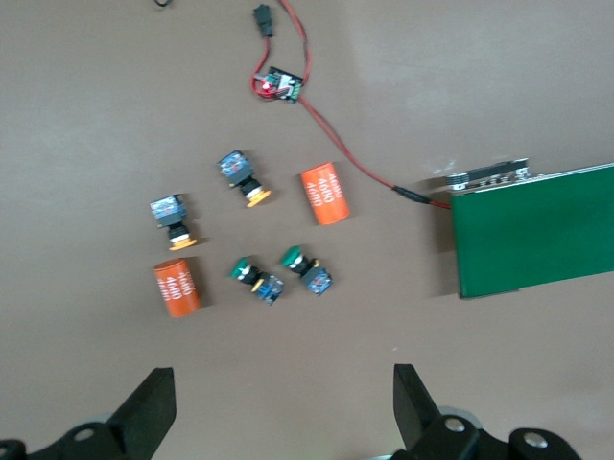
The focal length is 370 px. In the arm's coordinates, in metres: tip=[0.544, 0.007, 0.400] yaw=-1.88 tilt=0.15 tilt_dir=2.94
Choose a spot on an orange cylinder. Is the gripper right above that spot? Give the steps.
Orange cylinder: at (320, 181)
Where the gripper would land: (298, 211)
Offset right in the picture ≈ 0.032 m
Offset up in the picture ≈ 0.049 m
Picture right, in the arm's axes = (cos(yaw), sin(yaw)) = (cos(-1.88), sin(-1.88)) = (-0.304, -0.953)
Picture up, in the arm's axes = (-sin(yaw), cos(yaw)) = (0.953, -0.304)
Move = offset right · picture right + offset up · picture up = 0.032 · (-0.304, -0.953) + 0.049 · (0.953, -0.304) = (0.037, -0.045) m
New position = tip + move = (0.544, 0.007) + (0.037, -0.045) = (0.581, -0.038) m
Length of the move = √(0.037² + (-0.045)²) = 0.058 m
Lined up (within 0.02 m)? 0.058 ≥ 0.02, so no
